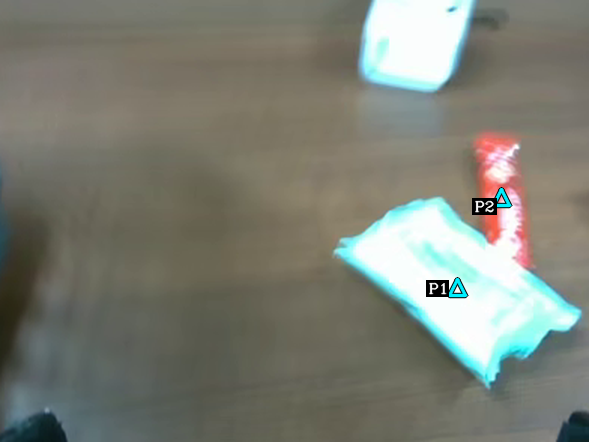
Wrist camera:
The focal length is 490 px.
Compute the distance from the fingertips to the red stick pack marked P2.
Around 12.1 inches
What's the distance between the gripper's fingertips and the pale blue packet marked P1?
Around 8.0 inches
